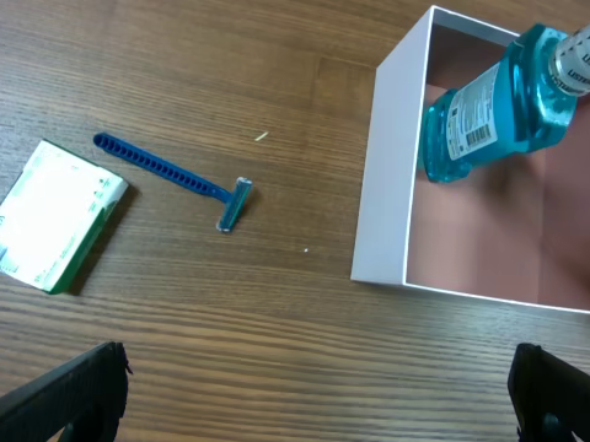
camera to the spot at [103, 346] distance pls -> 9.1 cm, roughly.
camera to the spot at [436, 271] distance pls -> 33.9 cm, roughly.
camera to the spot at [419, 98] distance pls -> 25.4 cm, roughly.
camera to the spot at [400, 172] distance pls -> 26.3 cm, roughly.
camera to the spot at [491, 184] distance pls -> 36.1 cm, roughly.
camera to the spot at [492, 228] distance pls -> 35.6 cm, roughly.
